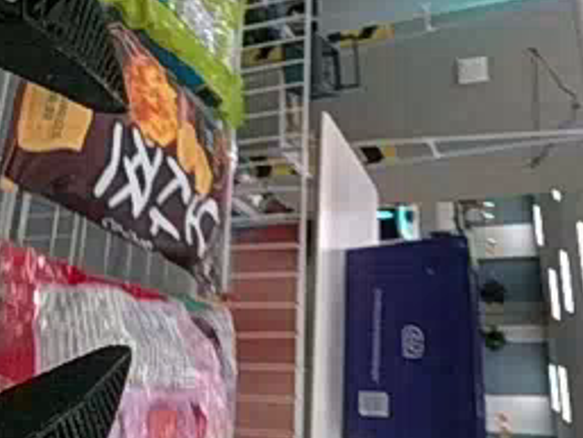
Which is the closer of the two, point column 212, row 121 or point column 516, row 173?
point column 212, row 121
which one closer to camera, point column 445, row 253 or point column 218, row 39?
point column 218, row 39
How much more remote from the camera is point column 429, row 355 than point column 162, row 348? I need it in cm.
82.5 centimetres
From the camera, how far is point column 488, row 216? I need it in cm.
1041.4 centimetres
